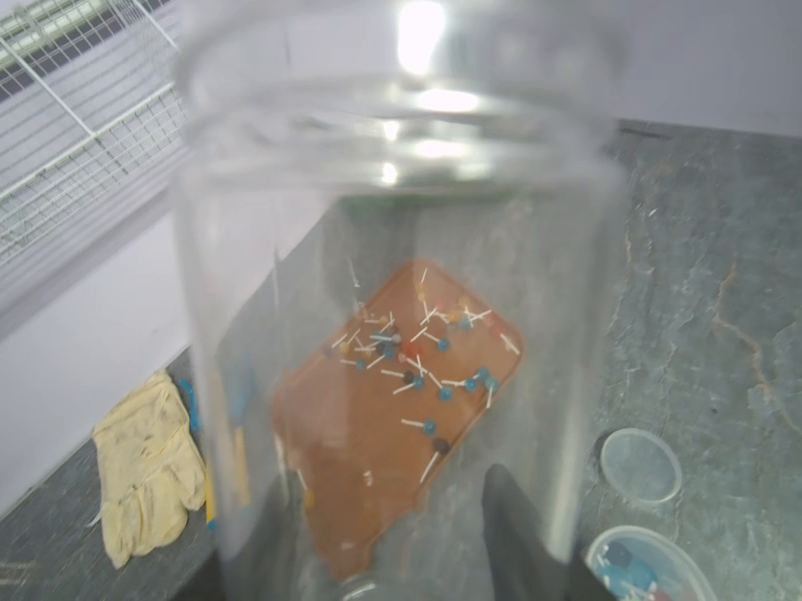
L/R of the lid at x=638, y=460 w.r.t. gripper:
right
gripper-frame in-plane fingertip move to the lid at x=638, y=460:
right 8.7 in / down 6.4 in
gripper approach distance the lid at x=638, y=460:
5.4 in
